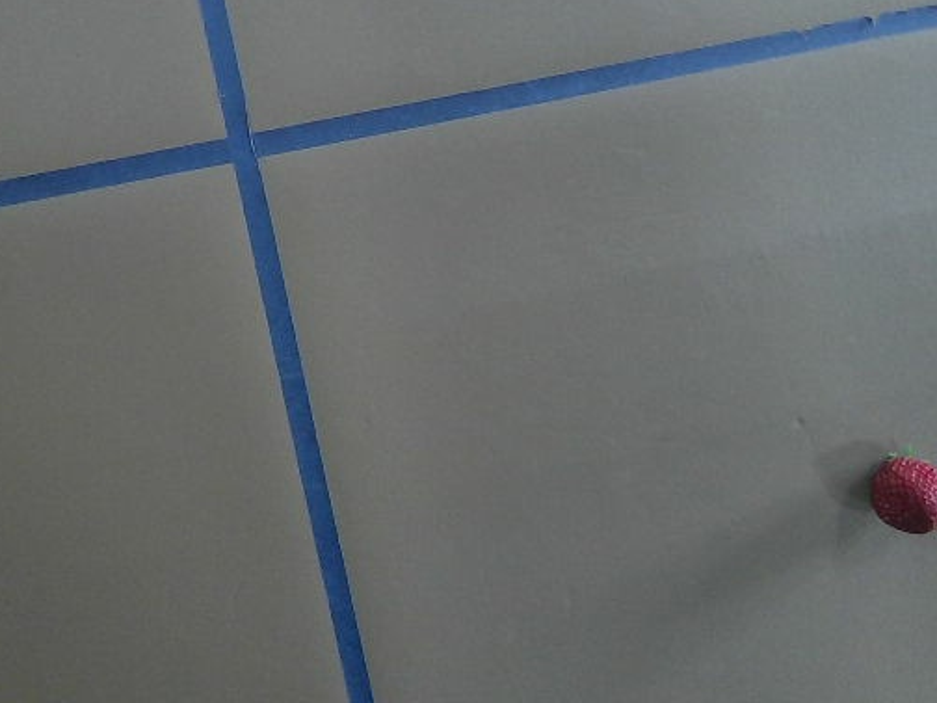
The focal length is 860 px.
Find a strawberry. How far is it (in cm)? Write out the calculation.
Position in the image: (910, 490)
Edges: (895, 527), (927, 462)
Apparent span = sqrt((927 - 895)**2 + (527 - 462)**2) = 72 px
Real span ~ 3.0 cm
Distance from the camera = focal length * real span / apparent span = 860 * 3.0 / 72 = 35.8 cm
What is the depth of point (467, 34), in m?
0.346
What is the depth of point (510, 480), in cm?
35.8
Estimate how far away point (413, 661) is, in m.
0.359
